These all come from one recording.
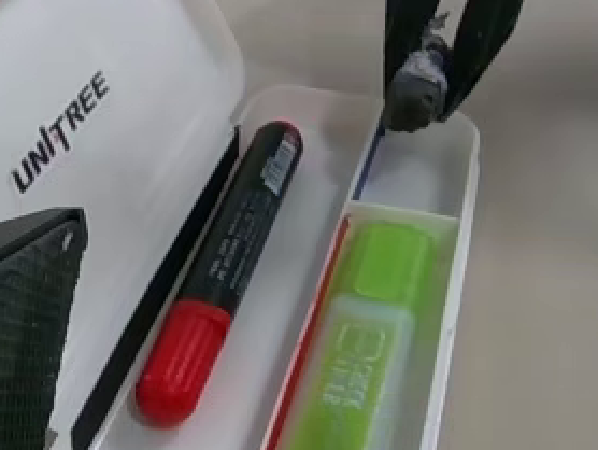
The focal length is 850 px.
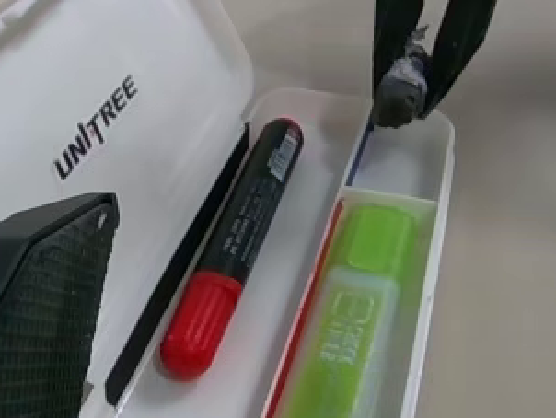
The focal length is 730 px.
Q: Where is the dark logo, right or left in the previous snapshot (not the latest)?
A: Left
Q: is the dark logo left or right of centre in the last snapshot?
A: Left
